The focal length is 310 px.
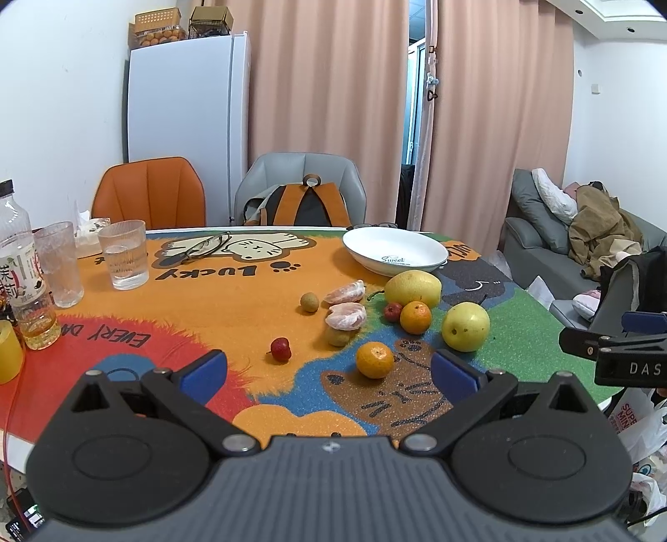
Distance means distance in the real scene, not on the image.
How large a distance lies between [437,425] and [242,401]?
0.245 meters

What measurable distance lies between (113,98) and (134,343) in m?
1.192

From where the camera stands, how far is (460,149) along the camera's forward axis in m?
1.724

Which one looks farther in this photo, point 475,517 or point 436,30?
point 436,30

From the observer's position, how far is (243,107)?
1134 millimetres

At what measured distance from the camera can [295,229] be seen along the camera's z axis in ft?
2.418

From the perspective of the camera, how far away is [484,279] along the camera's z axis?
0.550 meters

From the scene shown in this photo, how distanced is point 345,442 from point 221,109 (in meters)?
1.335

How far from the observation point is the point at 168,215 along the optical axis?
110.2cm

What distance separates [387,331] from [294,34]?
1720mm

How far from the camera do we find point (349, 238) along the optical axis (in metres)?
0.600

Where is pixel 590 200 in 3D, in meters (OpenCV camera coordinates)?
(1.842, -0.550, 1.550)

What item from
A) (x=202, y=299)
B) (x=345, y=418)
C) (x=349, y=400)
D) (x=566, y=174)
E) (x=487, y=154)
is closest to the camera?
(x=345, y=418)

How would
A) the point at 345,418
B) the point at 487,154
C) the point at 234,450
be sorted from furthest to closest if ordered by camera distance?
the point at 487,154 > the point at 345,418 > the point at 234,450

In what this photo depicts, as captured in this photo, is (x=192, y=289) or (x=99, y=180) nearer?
(x=192, y=289)

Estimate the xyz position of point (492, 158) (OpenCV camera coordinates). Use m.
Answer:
(1.115, -0.817, 1.794)

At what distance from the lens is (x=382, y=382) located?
30.6 cm

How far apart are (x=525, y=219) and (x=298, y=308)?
218.1 centimetres

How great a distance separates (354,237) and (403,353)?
31.4 centimetres

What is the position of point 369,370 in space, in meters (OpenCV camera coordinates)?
(0.040, 0.091, 0.297)

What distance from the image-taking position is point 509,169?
6.125 feet

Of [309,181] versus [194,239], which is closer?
[194,239]

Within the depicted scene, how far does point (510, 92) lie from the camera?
1584 mm
